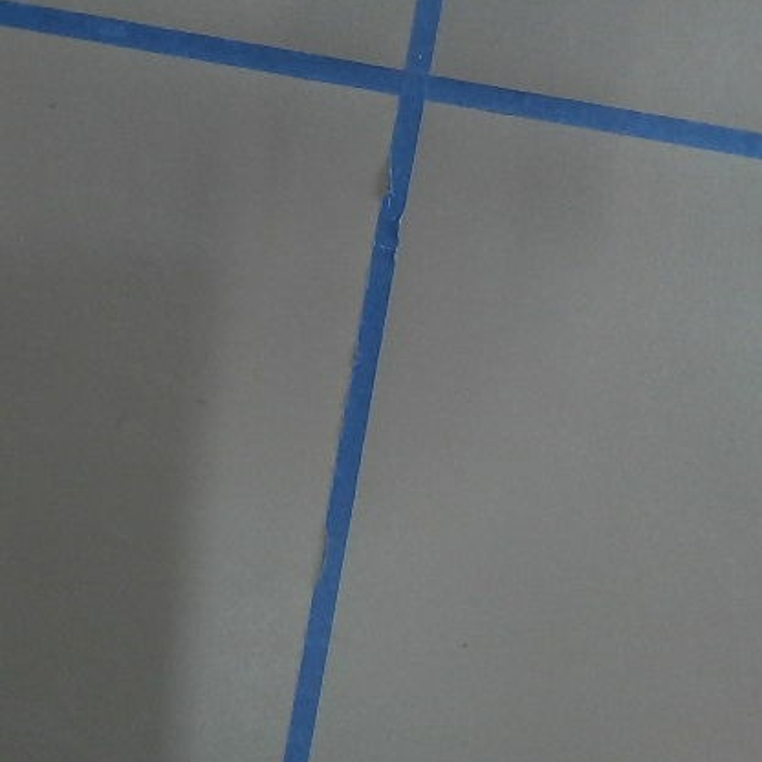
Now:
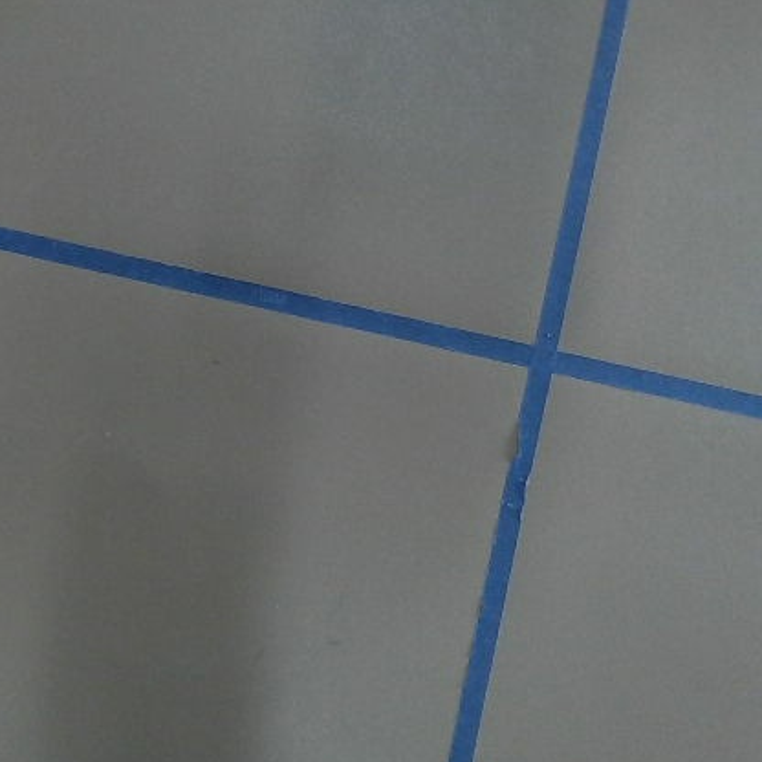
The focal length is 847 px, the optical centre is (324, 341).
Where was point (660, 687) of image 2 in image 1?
[547, 429]
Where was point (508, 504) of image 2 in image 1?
[381, 246]
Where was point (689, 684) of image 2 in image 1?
[578, 424]
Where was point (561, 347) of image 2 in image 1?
[433, 71]
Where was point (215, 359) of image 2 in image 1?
[51, 103]
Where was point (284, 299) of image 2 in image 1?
[124, 31]
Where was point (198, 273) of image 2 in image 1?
[25, 6]
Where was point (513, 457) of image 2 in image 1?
[385, 194]
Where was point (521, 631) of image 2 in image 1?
[399, 378]
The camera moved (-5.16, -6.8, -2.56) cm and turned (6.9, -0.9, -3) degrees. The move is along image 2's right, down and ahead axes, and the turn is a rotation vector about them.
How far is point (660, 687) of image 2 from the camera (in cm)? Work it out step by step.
In image 1: (547, 429)
Lens distortion: small
Corrected for the turn = (547, 429) rotated by (-6.9, 0.9, 3) degrees = (558, 547)
Disparity in y = 547 - 687 = -140 px
Pixels from centre = 547 - 341 = 206 px
Depth = (focal length · move down - pixels from centre · move ahead) / disparity = (847 · (-6.8) - 206 · (-2.56)) / (-140) = (-5759.6 - (-527.36)) / (-140) = -5232.24 / (-140) = 37.4 cm
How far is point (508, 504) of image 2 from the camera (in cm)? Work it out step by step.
In image 1: (381, 246)
Lens distortion: small
Corrected for the turn = (381, 246) rotated by (-6.9, 0.9, 3) degrees = (396, 352)
Disparity in y = 352 - 504 = -152 px
Pixels from centre = 352 - 341 = 11 px
Depth = (focal length · move down - pixels from centre · move ahead) / disparity = (847 · (-6.8) - 11 · (-2.56)) / (-152) = (-5759.6 - (-28.16)) / (-152) = -5731.44 / (-152) = 37.7 cm
